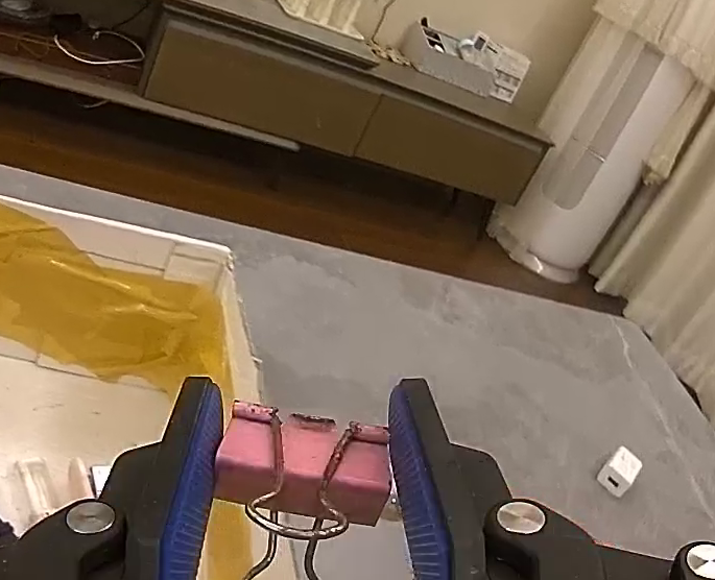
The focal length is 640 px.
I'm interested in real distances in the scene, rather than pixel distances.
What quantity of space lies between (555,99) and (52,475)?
1.94 metres

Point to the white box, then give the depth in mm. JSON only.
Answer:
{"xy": [200, 254], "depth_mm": 346}

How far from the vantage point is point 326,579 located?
13.82 inches

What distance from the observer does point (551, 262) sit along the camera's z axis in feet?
6.79

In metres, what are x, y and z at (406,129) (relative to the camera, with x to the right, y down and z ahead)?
(0.134, -0.425, 1.676)

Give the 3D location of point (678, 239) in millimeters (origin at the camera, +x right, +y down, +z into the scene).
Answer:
(1065, -145, 1929)

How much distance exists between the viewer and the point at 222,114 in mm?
1503

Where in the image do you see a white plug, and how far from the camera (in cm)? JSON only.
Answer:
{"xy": [616, 473], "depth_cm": 53.3}

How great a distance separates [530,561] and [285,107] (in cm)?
155.2

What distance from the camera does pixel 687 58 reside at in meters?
1.63

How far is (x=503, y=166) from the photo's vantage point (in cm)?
184.9

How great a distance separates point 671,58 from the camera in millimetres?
1660

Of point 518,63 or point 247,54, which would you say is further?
point 518,63

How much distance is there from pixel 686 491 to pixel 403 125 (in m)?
1.27

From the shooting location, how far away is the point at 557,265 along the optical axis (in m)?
2.09

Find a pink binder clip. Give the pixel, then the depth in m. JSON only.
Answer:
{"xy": [303, 462], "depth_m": 0.114}

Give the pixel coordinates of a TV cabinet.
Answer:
(138,24)

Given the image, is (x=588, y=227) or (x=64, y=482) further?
(x=588, y=227)

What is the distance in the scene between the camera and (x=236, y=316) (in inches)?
12.46

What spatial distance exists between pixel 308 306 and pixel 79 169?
3.476 ft

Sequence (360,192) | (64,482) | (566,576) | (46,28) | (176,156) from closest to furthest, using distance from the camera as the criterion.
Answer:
(566,576)
(64,482)
(46,28)
(176,156)
(360,192)
